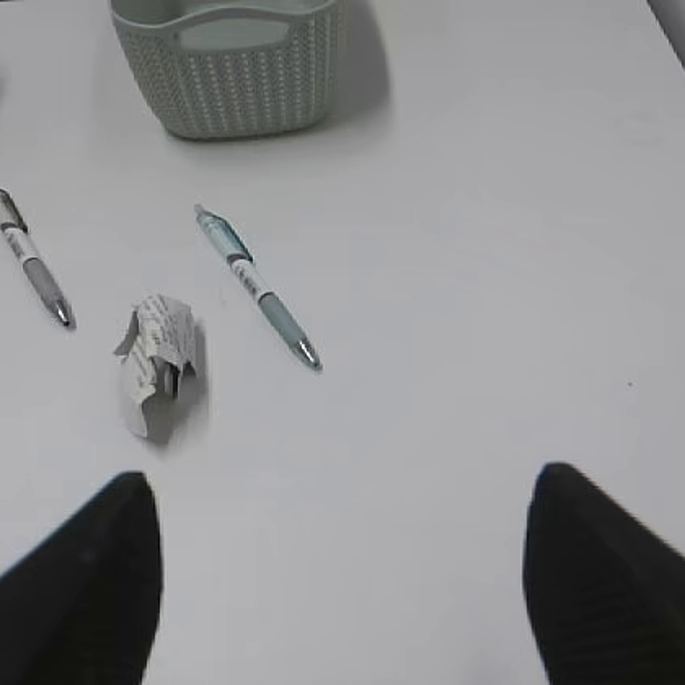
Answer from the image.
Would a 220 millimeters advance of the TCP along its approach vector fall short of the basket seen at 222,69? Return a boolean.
True
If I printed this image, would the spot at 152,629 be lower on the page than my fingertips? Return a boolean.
True.
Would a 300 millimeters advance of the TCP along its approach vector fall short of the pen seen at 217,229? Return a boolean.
True
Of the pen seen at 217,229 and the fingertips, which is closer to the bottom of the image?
The fingertips.
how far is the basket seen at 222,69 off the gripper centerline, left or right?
Left: 66 millimeters.
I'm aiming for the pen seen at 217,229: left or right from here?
Left.
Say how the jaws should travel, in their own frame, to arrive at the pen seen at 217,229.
Left: 70 millimeters, down: 53 millimeters and forward: 372 millimeters.
